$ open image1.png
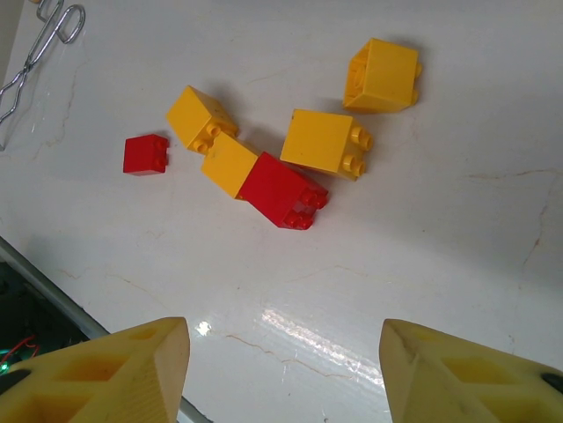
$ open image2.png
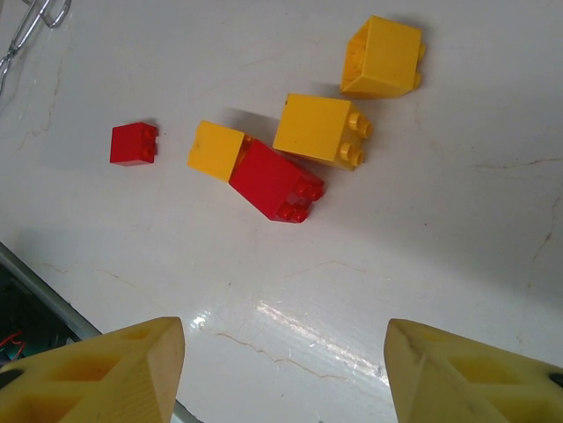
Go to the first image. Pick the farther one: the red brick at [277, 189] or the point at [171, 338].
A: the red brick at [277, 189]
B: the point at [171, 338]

A

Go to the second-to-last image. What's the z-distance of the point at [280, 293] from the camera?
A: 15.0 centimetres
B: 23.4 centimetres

B

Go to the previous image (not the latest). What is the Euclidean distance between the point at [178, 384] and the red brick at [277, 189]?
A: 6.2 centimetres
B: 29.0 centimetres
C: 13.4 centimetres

C

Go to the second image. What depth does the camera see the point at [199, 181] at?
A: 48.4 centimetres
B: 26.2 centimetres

B

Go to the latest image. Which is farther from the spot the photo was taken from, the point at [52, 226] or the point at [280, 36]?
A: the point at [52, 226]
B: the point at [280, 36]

A

